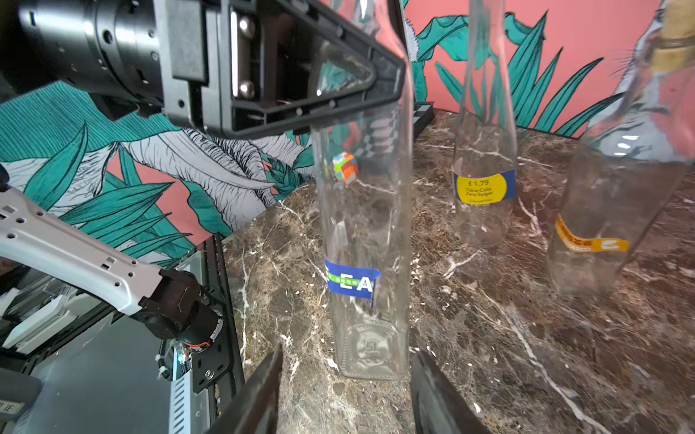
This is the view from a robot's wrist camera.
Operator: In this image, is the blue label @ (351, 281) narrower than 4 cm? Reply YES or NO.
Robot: YES.
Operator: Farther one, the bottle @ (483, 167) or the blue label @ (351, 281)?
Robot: bottle
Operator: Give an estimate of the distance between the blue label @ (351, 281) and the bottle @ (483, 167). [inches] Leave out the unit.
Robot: 9.2
